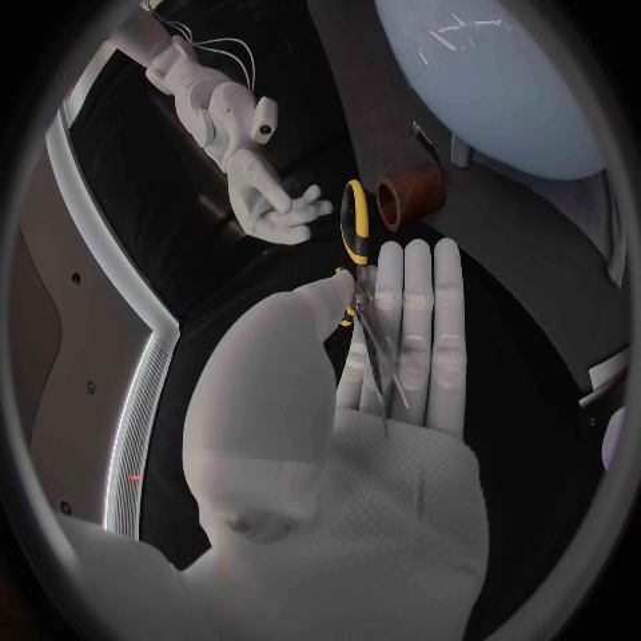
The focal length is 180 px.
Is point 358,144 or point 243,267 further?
point 243,267

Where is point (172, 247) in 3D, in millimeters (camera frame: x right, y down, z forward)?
(-1084, -427, 1016)

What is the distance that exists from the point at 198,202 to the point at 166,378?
3.452ft

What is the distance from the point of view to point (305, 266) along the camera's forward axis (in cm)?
103.7

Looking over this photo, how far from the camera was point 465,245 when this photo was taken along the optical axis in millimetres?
254

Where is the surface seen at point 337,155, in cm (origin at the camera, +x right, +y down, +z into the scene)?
(8.7, -74.0, 85.2)

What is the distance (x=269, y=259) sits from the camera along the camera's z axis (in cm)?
126.1

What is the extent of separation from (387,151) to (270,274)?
935 mm

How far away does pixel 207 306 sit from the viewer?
1306 millimetres

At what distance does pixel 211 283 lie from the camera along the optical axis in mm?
1282

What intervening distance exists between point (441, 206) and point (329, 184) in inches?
34.70

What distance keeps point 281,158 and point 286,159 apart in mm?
31

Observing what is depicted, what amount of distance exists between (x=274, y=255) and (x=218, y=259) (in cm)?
43.3

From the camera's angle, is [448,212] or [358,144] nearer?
[448,212]

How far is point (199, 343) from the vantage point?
3.645 feet

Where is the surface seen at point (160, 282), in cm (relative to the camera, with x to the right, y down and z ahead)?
(-132.4, -25.2, 112.9)

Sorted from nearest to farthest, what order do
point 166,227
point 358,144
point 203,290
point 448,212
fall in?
point 448,212, point 358,144, point 166,227, point 203,290

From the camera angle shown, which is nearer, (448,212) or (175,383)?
(448,212)

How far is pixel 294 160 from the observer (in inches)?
33.79

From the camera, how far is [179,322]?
1362 mm

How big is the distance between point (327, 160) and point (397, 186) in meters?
0.839

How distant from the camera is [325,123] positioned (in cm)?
73.9

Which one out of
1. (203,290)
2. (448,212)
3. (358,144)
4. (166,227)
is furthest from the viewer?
(203,290)
